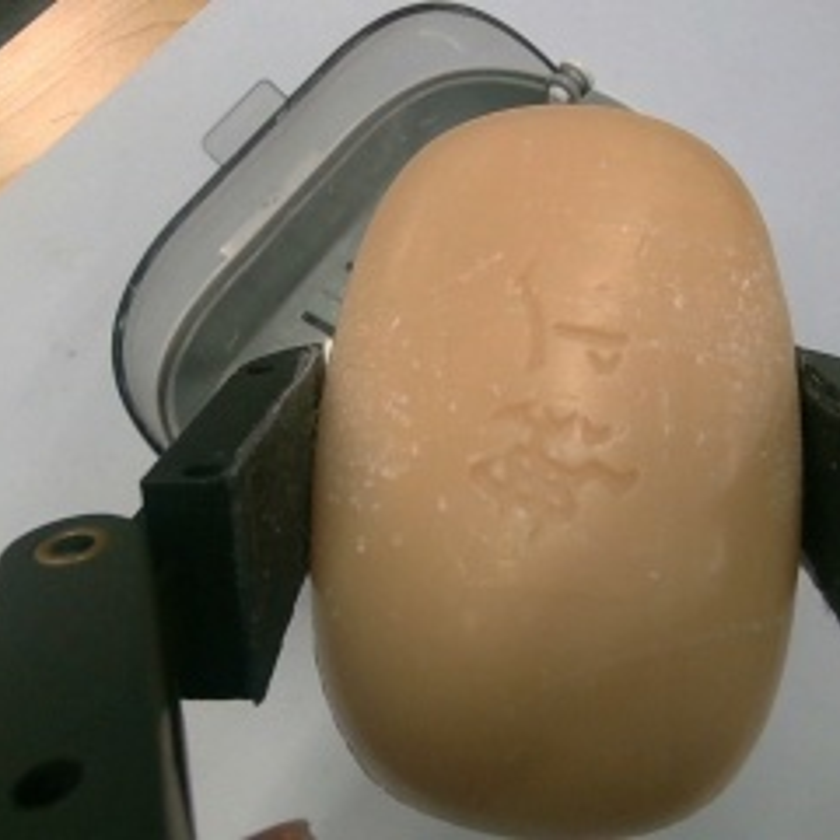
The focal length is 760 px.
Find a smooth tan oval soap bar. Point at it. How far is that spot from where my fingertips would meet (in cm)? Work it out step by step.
Where the fingertips would meet: pixel (534, 387), depth ≈ 10.8 cm
Smooth tan oval soap bar: pixel (558, 446), depth ≈ 7.9 cm
Forward = object depth − fingertip depth = 7.9 − 10.8 = -2.9 cm
Right of the fingertips ≈ 0.1 cm
Down from the fingertips ≈ 0.7 cm
Distance = √(forward² + right² + down²) = √((-2.9)² + 0.1² + 0.7²) = 3.0 cm
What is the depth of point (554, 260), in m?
0.09
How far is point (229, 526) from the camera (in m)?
0.07
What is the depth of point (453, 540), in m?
0.08
